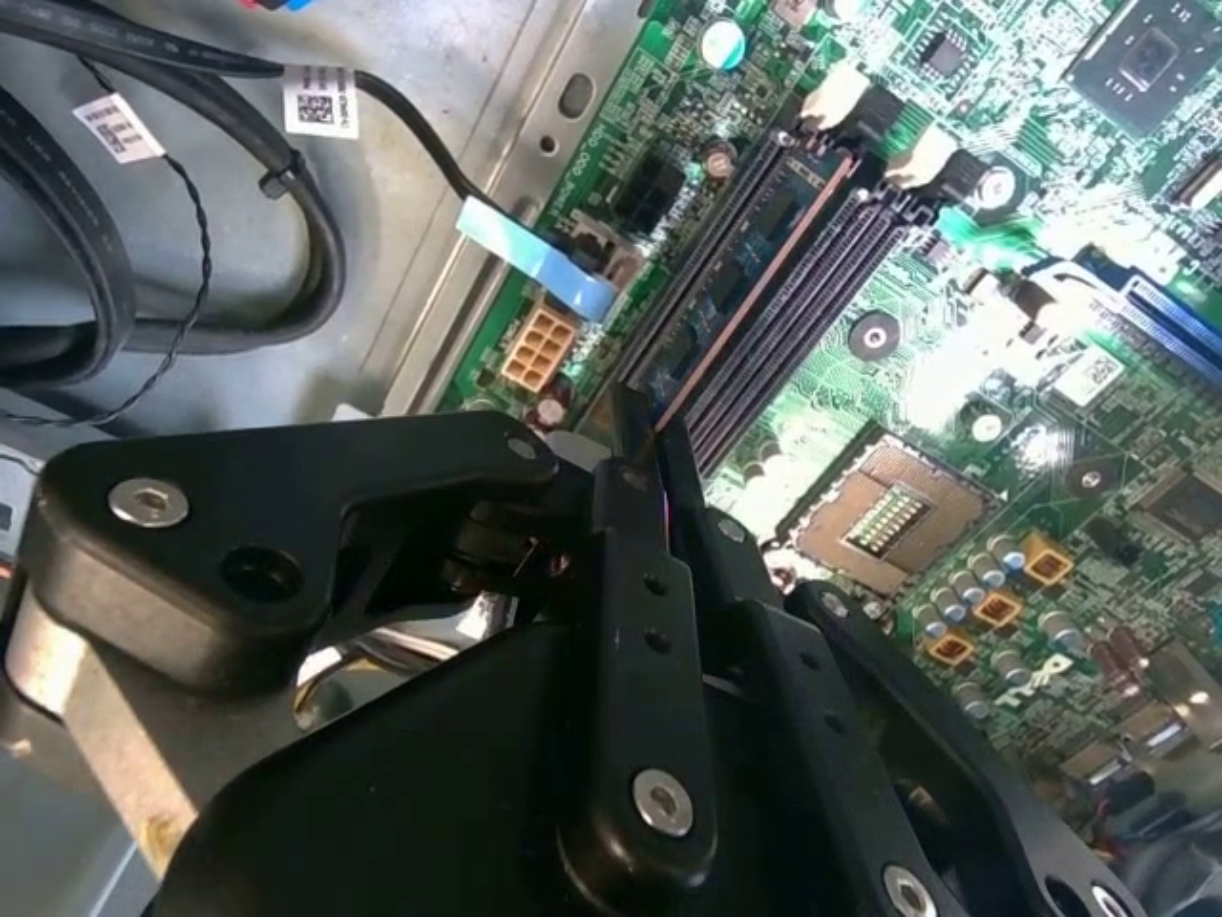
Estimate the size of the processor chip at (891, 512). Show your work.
Real span: about 3.9 cm
Edges: (846, 573), (931, 460)
Span in the image = sqrt((931 - 846)^2 + (573 - 460)^2) = 141 px
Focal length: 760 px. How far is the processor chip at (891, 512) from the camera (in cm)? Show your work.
Depth = focal length * real span / span in the image = 760 * 3.9 / 141 = 21.0 cm
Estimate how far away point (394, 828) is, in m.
0.06
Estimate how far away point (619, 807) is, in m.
0.06
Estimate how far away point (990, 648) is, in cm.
22.7
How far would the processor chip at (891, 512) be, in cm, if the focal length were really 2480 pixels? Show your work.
Depth = focal length * real span / span in the image = 2480 * 3.9 / 141 = 68.6 cm
